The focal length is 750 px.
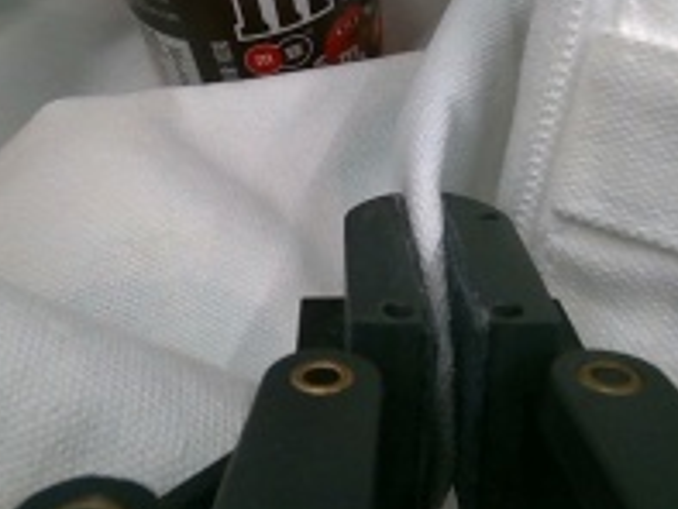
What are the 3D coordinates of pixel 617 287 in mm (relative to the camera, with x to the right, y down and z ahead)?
(37, 4, 99)

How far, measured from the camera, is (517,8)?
0.113m

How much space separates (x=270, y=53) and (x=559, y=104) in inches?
3.64

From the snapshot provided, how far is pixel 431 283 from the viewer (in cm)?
9.3

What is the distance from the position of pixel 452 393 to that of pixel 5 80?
0.583 feet

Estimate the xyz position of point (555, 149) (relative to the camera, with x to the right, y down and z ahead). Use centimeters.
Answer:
(2.8, -1.4, 9.7)

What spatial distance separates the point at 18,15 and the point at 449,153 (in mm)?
163

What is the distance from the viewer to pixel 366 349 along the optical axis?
78 mm

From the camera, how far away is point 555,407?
0.069m

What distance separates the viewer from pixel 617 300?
0.099 meters

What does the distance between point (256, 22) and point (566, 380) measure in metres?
0.120

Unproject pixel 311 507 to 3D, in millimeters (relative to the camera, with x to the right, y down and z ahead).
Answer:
(-2, 19, 57)

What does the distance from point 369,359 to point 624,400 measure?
0.025 meters

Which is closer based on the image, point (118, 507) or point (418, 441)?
point (118, 507)

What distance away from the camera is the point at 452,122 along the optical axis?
109 mm

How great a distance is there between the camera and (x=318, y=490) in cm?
5.8

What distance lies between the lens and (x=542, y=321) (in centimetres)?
7.6

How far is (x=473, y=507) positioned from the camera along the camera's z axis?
0.082m
